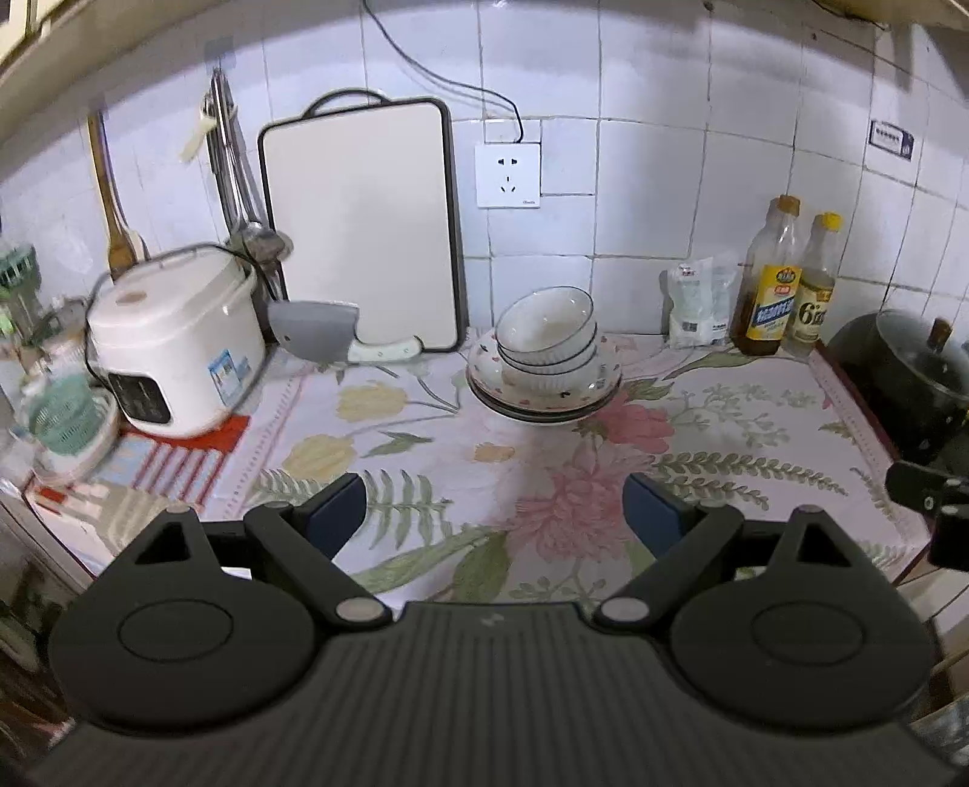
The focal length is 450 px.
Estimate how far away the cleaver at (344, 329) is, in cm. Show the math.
Physical size ≈ 8.8 cm
Endpoints: (344, 360), (345, 303)
Size in the image = √((345 - 344)² + (360 - 303)²) = 57 px
Depth = focal length × physical size / size in the image = 450 × 8.8 / 57 = 69.5 cm
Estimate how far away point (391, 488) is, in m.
0.493
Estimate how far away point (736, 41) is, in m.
0.413
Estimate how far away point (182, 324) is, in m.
0.467
